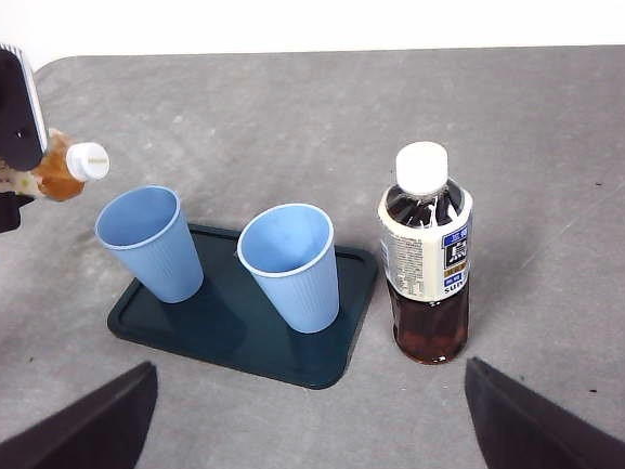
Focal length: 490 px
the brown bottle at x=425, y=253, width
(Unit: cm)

5.8 centimetres.

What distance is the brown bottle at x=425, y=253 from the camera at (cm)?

31.7 centimetres.

